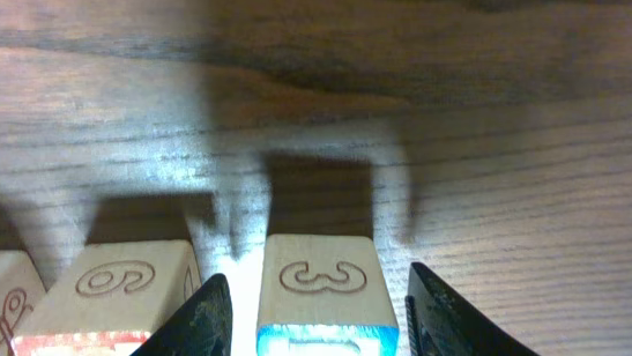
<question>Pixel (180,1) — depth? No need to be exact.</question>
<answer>roughly 7 cm</answer>
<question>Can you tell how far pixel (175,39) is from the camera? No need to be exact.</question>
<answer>roughly 8 cm</answer>
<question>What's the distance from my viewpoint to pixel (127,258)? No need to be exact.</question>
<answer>roughly 10 cm</answer>
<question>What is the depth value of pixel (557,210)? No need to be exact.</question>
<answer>roughly 10 cm</answer>
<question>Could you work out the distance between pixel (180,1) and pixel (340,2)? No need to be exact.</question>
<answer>roughly 3 cm</answer>
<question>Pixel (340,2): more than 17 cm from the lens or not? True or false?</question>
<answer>false</answer>
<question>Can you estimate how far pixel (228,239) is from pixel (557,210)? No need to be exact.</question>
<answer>roughly 9 cm</answer>
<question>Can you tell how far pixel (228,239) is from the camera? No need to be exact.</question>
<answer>roughly 10 cm</answer>
